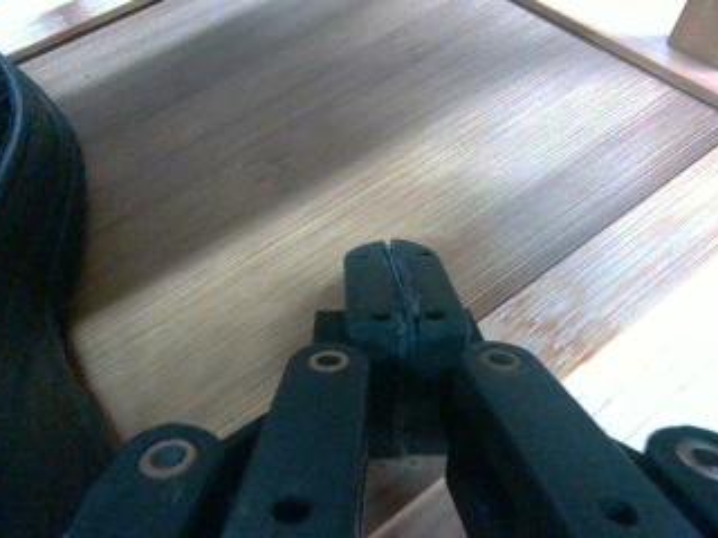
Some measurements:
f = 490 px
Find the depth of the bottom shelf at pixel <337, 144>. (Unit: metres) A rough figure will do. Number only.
0.15
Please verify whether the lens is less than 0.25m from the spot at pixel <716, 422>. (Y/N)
Y.
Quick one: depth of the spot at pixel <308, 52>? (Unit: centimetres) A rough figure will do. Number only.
17
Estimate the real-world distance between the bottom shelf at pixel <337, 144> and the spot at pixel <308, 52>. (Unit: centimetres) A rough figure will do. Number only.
5
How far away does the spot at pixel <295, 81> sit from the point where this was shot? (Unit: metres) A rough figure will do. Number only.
0.16
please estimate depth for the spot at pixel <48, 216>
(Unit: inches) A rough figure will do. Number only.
5
